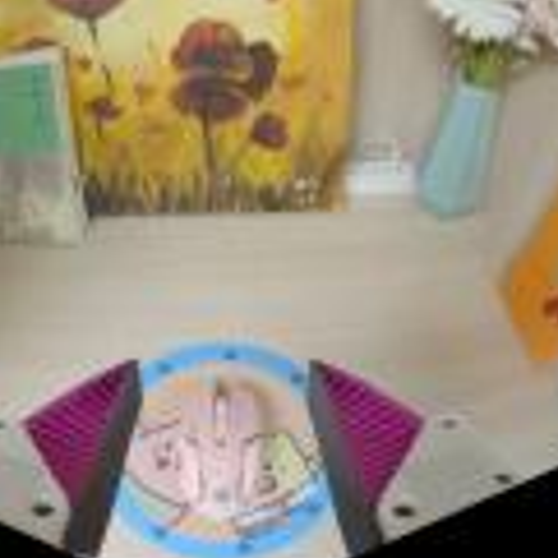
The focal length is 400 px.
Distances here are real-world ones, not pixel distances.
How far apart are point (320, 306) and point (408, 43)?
0.368 meters

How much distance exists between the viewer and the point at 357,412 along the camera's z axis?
0.403ft

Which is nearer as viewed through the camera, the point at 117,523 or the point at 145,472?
the point at 117,523

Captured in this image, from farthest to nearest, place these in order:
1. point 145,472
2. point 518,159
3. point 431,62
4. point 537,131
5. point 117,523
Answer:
point 431,62
point 518,159
point 537,131
point 145,472
point 117,523

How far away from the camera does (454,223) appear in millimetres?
547

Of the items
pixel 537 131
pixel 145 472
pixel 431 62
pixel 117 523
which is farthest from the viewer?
pixel 431 62

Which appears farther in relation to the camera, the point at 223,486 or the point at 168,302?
the point at 168,302

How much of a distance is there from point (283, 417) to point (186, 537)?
142 millimetres

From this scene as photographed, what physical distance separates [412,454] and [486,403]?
345 millimetres

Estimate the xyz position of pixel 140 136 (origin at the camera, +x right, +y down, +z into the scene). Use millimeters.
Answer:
(-161, -167, 434)

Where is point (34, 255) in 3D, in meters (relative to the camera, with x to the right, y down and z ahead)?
(-0.310, -0.020, 0.450)

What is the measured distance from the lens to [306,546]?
0.281m

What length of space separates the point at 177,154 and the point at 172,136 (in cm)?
2.4

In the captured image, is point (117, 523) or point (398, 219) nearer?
point (117, 523)

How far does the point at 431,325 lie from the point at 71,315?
15.73 inches

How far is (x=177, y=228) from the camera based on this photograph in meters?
0.501

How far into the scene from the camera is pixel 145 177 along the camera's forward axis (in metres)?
0.468

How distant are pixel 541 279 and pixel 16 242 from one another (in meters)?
0.654

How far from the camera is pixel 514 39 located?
32.8 cm

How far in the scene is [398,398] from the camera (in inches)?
14.81

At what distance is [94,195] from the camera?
0.476m

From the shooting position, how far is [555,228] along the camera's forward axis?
0.361 m

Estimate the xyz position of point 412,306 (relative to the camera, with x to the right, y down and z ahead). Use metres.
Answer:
(0.155, 0.036, 0.449)
